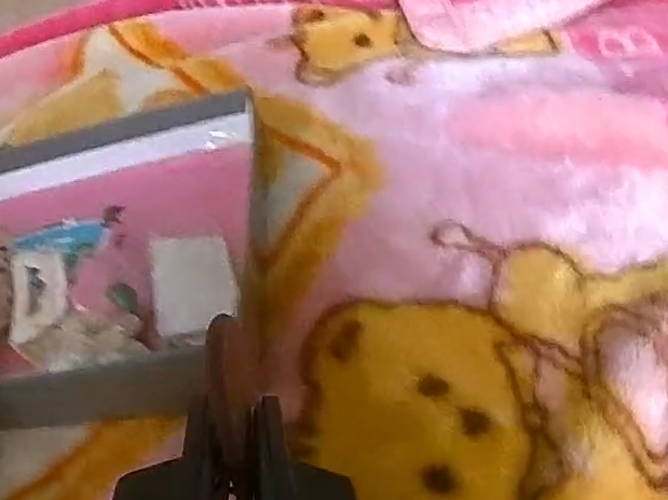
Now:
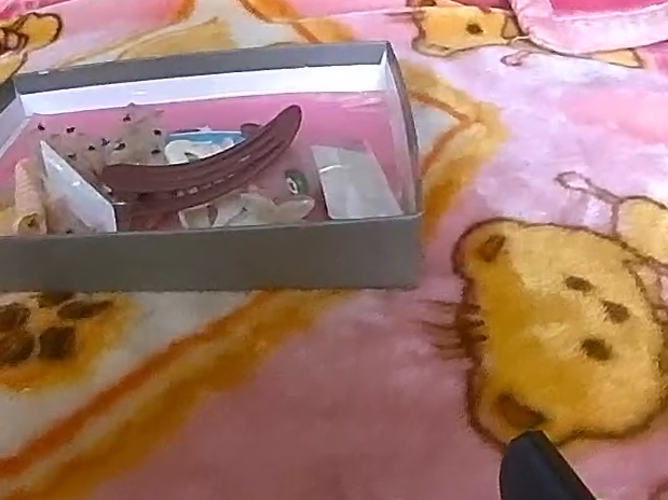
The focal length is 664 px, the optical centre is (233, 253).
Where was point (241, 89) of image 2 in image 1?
[110, 165]
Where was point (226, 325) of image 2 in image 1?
[62, 468]
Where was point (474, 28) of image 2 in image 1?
[362, 40]
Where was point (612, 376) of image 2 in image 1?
out of view
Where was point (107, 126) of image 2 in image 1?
out of view
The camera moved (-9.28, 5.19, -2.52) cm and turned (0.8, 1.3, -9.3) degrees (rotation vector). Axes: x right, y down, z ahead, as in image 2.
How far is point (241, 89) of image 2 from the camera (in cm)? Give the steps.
Same point in image 1: (110, 165)
Lens distortion: small
Corrected for the turn = (110, 165) rotated by (-0.8, -1.3, 9.3) degrees = (110, 154)
Disparity in x = 110 - 241 = -131 px
Pixels from centre = 110 - 233 = -123 px
Depth = (focal length * move right - pixels from centre * move ahead) / disparity = (664 * (-9.28) - (-123) * (-2.52)) / (-131) = (-6161.92 - 309.96) / (-131) = -6471.88 / (-131) = 49.4 cm
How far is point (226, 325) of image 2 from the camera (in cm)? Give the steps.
Same point in image 1: (62, 468)
Lens distortion: too large to triangulate
Depth by eye: about 29.2 cm
